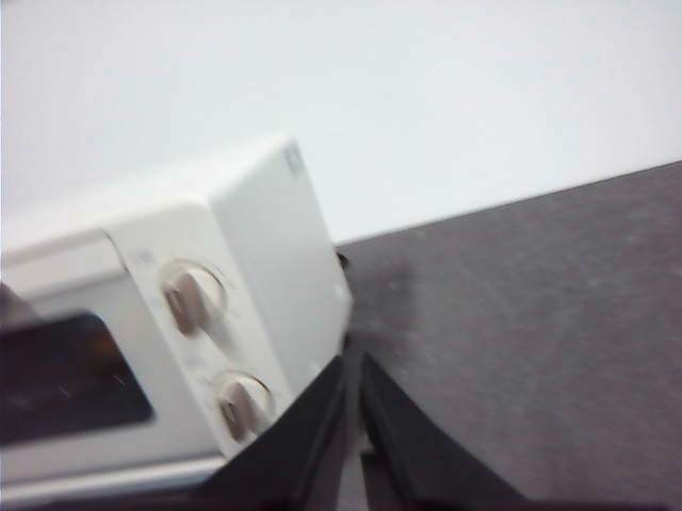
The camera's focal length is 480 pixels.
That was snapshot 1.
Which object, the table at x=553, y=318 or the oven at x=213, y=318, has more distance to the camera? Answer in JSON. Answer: {"result": "table"}
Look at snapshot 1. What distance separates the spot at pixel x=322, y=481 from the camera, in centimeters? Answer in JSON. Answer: {"result_cm": 8.1}
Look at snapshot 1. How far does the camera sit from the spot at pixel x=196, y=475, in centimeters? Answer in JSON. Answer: {"result_cm": 33.2}
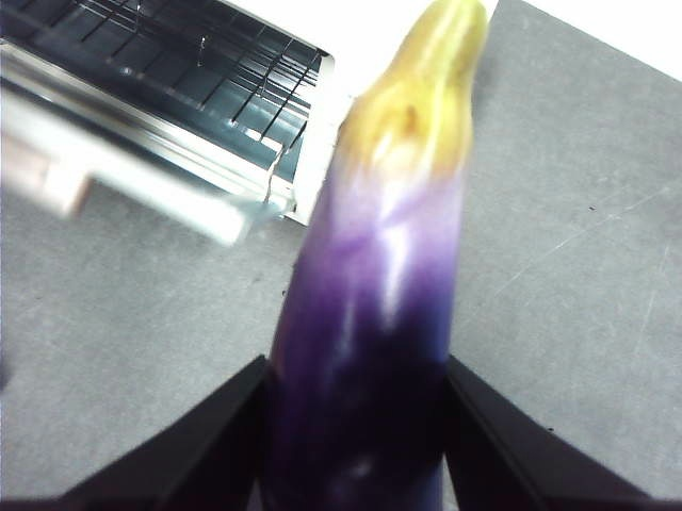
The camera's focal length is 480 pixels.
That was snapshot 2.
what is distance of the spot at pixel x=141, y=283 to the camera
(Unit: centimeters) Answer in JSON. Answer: {"result_cm": 37.3}
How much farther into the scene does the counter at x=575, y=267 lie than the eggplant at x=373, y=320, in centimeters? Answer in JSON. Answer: {"result_cm": 40.0}
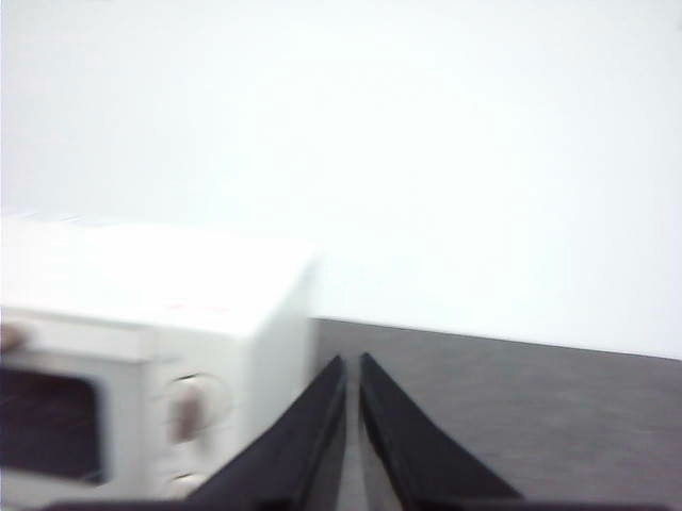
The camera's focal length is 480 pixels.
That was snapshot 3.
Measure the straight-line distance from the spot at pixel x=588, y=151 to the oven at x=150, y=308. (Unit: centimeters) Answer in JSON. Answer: {"result_cm": 63.8}
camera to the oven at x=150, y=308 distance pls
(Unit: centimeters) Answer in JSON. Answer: {"result_cm": 31.5}
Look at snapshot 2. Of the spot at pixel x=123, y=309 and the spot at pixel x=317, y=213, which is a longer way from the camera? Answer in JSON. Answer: {"result": "spot at pixel x=123, y=309"}
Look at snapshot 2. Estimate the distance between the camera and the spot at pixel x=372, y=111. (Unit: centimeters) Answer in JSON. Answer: {"result_cm": 9.0}
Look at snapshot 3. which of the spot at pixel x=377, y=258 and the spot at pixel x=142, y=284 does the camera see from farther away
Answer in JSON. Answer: {"result": "spot at pixel x=377, y=258"}
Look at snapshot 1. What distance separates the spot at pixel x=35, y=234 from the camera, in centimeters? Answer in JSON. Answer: {"result_cm": 30.4}
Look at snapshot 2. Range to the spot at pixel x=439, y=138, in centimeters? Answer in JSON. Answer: {"result_cm": 9.0}
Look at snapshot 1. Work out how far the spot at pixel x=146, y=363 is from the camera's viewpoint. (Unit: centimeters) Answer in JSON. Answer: {"result_cm": 30.6}
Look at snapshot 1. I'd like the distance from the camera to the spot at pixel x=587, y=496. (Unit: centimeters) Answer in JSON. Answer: {"result_cm": 26.2}
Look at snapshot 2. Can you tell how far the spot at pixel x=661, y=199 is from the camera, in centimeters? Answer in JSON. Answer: {"result_cm": 56.1}
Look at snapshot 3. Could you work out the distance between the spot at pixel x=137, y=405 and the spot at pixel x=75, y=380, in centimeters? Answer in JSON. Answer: {"result_cm": 4.5}
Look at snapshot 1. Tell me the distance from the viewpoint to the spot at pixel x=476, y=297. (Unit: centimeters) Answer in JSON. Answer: {"result_cm": 49.3}
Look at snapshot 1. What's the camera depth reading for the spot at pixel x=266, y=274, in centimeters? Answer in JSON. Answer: {"result_cm": 29.9}
